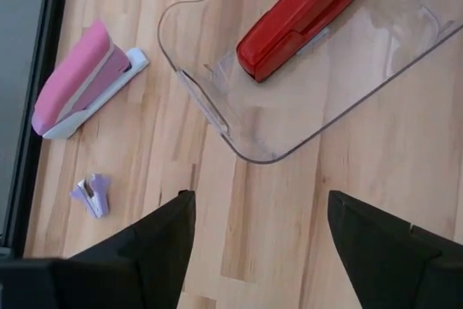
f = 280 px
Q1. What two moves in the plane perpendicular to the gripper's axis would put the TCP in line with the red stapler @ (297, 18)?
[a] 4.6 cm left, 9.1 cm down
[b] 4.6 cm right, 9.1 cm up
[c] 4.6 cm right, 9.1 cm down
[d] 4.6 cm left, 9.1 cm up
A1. b

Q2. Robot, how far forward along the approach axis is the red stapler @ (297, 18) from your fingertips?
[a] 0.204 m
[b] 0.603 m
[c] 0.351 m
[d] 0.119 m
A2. a

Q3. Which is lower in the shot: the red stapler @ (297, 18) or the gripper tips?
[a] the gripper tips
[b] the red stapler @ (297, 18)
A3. a

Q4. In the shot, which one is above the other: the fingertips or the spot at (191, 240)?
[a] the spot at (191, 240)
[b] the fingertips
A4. b

